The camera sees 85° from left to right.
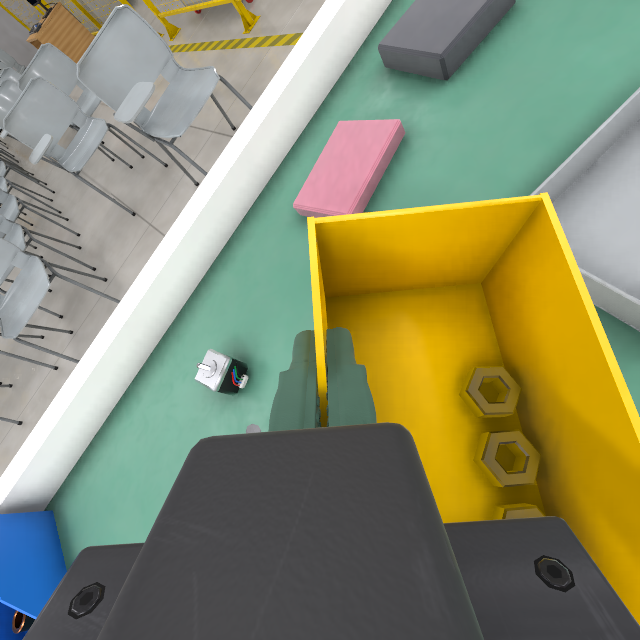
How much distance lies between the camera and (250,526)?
3.6 centimetres

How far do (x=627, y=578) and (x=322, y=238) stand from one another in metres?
0.165

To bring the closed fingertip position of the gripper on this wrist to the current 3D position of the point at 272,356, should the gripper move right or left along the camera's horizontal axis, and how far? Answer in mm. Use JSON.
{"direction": "left", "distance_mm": 59}

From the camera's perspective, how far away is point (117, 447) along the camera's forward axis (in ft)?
1.691

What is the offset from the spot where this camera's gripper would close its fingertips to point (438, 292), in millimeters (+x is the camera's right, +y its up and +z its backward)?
(69, 28, -41)

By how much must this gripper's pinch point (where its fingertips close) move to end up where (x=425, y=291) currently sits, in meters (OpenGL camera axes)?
(0.062, 0.029, -0.042)

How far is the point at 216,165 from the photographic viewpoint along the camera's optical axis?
51.5 centimetres

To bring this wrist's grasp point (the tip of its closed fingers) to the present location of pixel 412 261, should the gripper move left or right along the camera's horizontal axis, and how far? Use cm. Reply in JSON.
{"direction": "right", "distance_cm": 4.6}

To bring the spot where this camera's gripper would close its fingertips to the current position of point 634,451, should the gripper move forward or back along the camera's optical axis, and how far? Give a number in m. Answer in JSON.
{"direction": "back", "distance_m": 0.059}

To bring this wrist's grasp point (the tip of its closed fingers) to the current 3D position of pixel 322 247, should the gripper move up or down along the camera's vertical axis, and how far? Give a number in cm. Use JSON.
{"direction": "up", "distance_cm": 4.6}

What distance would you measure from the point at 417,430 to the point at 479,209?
11.0 cm

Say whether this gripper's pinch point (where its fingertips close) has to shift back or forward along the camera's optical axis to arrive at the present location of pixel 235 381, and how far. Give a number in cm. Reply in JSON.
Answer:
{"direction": "forward", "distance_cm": 25.0}

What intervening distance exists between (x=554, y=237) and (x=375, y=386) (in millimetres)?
107

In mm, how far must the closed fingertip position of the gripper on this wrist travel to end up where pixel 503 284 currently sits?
100

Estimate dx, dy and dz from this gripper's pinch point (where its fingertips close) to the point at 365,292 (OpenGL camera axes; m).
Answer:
(0.026, 0.029, -0.043)

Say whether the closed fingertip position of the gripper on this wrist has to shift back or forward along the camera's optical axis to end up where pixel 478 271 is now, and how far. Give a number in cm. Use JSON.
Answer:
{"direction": "forward", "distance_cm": 2.8}

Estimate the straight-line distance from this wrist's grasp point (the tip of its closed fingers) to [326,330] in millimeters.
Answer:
9

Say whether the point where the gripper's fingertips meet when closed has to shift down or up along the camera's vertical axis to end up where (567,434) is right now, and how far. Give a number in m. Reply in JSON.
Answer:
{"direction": "down", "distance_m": 0.034}

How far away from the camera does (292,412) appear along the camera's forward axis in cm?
10.5

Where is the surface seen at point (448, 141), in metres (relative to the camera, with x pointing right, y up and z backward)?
(0.147, 0.205, -0.401)
